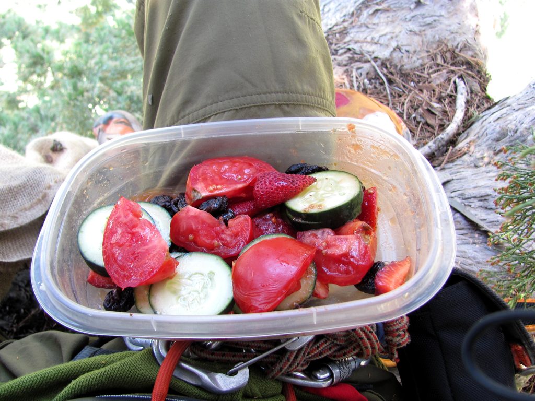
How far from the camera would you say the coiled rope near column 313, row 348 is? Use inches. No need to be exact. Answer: 13
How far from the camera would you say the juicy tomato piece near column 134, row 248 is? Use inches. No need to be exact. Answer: 13
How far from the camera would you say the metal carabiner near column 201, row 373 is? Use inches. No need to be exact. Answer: 12
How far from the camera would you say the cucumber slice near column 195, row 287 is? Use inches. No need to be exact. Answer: 13
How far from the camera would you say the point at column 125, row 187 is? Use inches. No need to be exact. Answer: 16
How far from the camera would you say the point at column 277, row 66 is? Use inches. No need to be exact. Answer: 15
